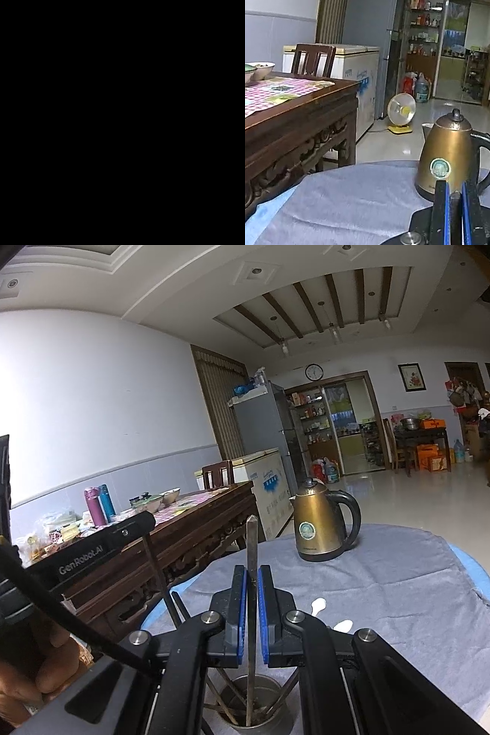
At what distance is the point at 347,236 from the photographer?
502 mm

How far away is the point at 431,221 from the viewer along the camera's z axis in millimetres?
90

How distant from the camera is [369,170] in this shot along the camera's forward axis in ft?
2.577

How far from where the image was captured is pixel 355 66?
208.7 cm

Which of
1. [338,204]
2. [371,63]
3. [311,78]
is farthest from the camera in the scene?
[371,63]

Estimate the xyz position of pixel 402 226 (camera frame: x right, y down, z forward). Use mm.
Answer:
(67, 228, 537)

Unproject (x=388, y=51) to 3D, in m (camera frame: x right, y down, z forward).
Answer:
(0.221, -0.824, 2.968)

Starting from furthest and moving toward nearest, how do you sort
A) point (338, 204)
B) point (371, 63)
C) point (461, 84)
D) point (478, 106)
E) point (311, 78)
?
point (461, 84) > point (478, 106) > point (371, 63) > point (311, 78) > point (338, 204)

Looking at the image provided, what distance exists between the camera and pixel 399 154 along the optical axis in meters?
2.312

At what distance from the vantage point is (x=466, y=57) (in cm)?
454.7

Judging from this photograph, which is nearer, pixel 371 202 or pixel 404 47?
pixel 371 202

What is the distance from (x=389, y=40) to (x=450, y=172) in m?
2.562

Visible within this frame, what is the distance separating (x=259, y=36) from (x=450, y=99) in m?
3.736

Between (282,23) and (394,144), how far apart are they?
1.536 metres

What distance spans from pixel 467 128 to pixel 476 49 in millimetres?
4452

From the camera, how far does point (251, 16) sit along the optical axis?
1.620 m

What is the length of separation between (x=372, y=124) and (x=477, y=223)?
296.6cm

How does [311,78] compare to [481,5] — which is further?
[481,5]

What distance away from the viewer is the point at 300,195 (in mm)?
630

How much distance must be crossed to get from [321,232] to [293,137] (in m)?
0.272

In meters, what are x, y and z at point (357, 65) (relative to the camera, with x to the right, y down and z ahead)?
(-0.098, -0.459, 2.107)

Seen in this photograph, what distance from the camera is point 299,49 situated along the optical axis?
5.398 feet

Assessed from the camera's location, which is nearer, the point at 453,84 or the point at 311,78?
the point at 311,78
